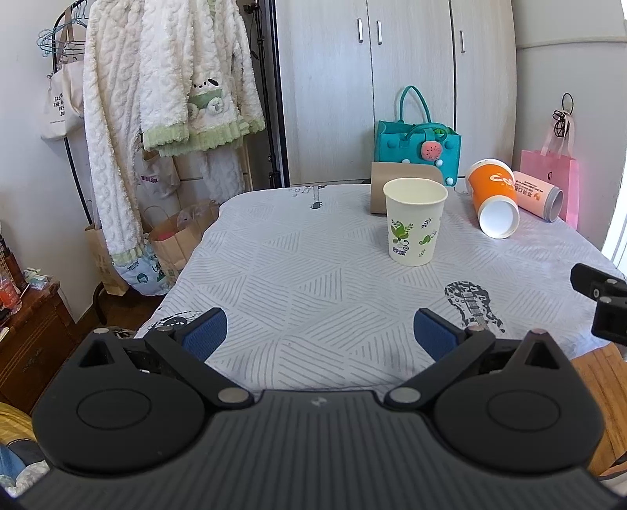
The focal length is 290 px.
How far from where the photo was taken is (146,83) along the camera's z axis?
513 mm

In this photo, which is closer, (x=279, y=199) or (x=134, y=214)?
(x=279, y=199)

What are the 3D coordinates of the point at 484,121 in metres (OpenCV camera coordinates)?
(0.712, -0.527, 1.021)

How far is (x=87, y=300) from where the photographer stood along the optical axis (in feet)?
3.382

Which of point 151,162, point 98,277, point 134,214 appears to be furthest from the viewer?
point 98,277

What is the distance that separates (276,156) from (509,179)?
32.48 inches

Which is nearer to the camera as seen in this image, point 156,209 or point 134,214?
point 134,214

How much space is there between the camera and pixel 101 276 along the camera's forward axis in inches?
42.66

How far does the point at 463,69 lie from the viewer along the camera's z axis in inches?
35.84

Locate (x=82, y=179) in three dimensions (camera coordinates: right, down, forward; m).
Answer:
(-1.026, -0.283, 0.946)

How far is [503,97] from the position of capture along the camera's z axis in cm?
96.8

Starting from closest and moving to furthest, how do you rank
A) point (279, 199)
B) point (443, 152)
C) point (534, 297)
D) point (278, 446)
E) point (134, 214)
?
point (278, 446)
point (534, 297)
point (279, 199)
point (134, 214)
point (443, 152)

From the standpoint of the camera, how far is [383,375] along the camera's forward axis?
185 millimetres

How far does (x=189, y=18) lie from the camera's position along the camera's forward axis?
0.491 m

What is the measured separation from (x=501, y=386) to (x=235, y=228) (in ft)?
1.254

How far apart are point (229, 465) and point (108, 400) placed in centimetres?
3.3

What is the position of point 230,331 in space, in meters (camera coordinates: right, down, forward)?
(-0.074, 0.073, 0.232)

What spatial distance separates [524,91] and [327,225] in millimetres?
1233

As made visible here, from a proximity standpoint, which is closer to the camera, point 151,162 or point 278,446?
point 278,446

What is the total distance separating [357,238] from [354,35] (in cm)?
88.6

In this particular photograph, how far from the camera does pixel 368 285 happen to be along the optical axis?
28.0cm

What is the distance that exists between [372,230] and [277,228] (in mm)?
127

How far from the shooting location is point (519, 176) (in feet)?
1.368
